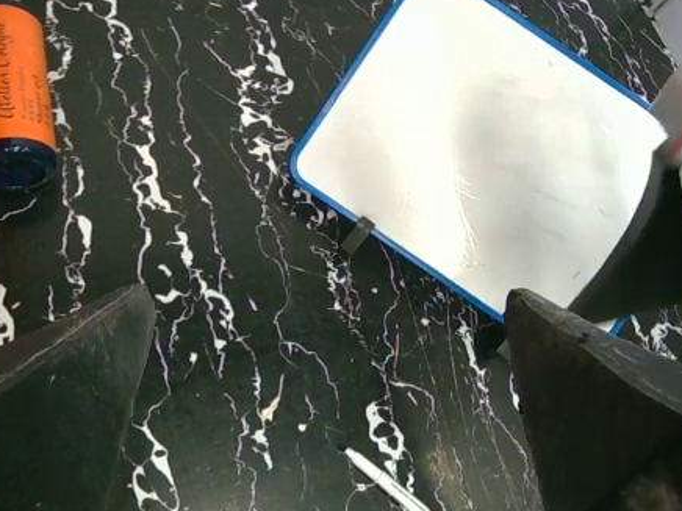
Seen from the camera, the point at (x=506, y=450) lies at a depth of 0.484 m.
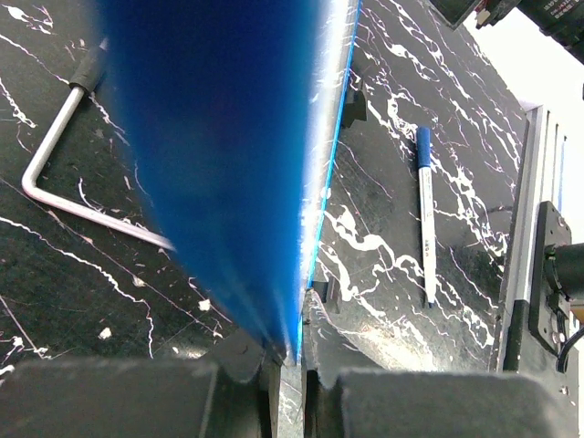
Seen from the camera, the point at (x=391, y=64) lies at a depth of 0.320 m.
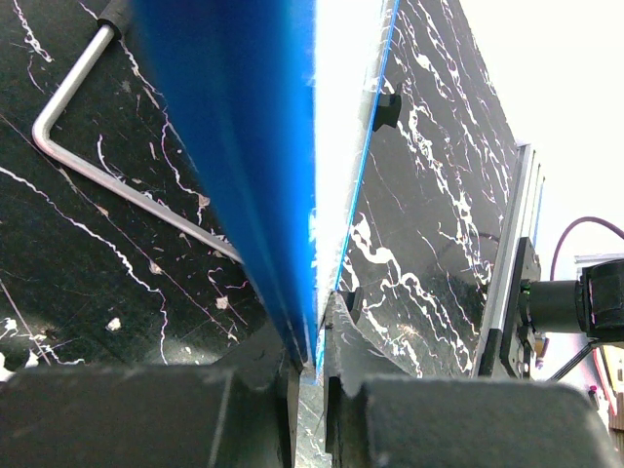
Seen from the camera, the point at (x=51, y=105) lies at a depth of 0.139 m.
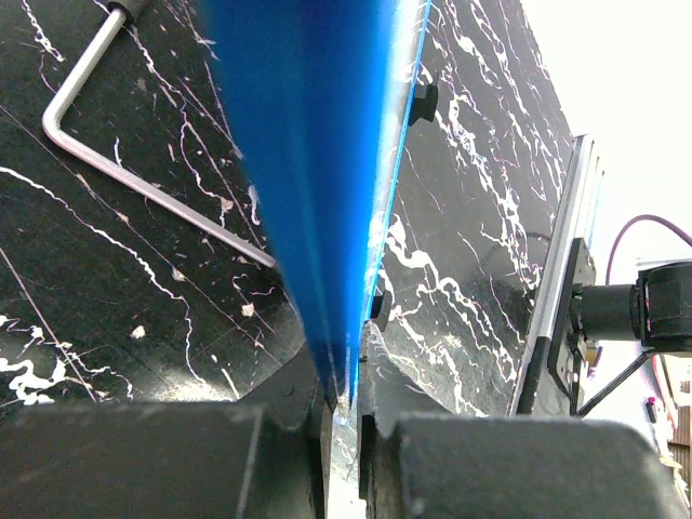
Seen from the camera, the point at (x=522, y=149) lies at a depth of 0.435 m.
